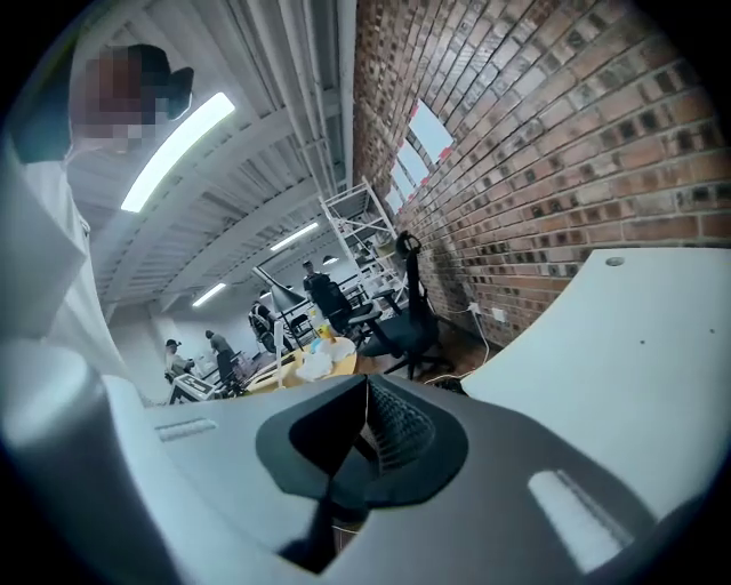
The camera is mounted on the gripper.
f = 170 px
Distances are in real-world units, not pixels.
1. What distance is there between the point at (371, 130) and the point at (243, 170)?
1.990 meters
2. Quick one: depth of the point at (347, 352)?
0.666 meters
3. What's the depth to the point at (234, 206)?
2.435 meters
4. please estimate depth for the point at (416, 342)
1.149 meters
